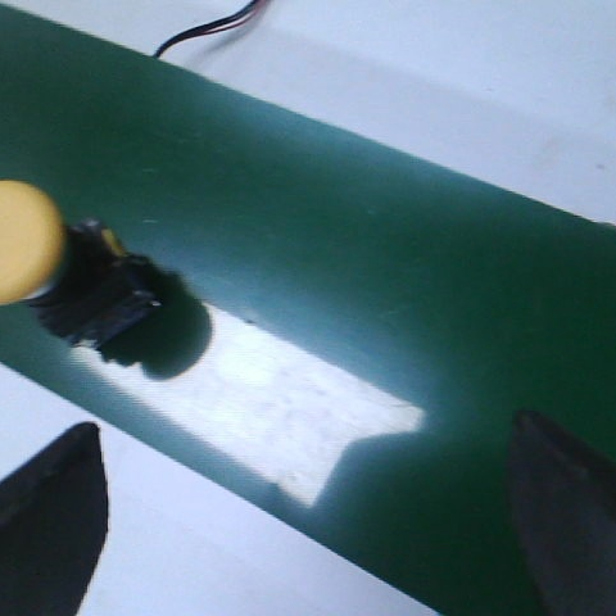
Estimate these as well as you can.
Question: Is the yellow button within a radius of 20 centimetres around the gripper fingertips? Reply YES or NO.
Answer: YES.

